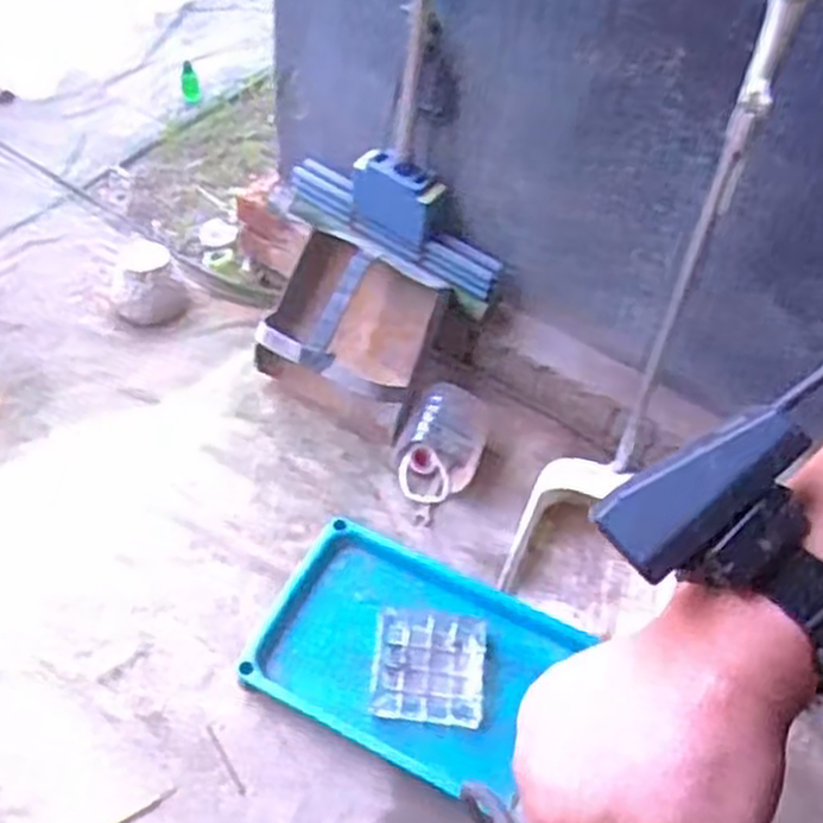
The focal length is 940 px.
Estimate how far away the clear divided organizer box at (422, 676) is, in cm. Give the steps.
Endpoints: (428, 610), (428, 725)
True size ~ 15.7 cm
Apparent size = 725 - 610 = 115 px
Depth = focal length * true size / apparent size = 940 * 15.7 / 115 = 128.3 cm
